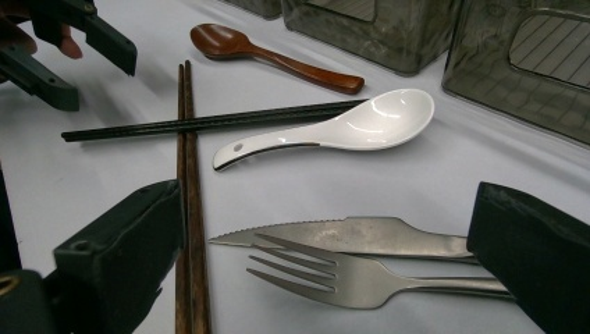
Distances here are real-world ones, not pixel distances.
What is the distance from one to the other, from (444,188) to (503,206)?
8.9cm

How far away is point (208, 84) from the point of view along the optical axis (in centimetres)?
25.7

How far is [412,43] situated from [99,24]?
217 millimetres

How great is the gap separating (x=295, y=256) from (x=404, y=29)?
0.532ft

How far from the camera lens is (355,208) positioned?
157mm

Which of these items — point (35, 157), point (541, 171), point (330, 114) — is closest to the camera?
point (541, 171)

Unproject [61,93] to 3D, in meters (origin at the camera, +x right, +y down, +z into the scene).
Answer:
(-0.140, -0.044, 0.180)

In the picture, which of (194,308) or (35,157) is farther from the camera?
(35,157)

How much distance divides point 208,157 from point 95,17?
0.130 m

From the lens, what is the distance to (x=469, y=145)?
0.173 meters

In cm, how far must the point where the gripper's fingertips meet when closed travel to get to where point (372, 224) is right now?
5.1

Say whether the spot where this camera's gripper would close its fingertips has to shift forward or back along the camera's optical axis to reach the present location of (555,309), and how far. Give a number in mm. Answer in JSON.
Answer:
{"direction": "back", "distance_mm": 49}

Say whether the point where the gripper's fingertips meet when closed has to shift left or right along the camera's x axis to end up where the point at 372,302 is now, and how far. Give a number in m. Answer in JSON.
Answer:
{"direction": "right", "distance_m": 0.023}

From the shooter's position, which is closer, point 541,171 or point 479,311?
point 479,311

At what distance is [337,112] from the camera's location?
20.2cm

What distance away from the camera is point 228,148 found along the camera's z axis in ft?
0.614

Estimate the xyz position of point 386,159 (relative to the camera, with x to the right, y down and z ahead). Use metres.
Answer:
(0.053, -0.004, 0.176)

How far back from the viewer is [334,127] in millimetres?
183

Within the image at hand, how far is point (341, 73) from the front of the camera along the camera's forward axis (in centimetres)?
23.6

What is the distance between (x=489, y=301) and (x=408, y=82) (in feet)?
0.492

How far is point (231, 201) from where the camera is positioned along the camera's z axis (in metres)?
0.172

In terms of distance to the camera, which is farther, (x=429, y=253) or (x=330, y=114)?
(x=330, y=114)

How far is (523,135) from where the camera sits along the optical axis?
171 mm

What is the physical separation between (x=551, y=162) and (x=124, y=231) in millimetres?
196

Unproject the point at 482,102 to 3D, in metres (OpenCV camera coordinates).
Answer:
(0.117, -0.041, 0.188)

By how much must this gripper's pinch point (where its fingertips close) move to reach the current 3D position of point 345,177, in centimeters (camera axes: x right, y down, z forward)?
(2.0, -0.1, 5.9)

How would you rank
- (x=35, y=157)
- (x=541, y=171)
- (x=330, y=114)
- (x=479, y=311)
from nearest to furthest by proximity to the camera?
(x=479, y=311), (x=541, y=171), (x=330, y=114), (x=35, y=157)
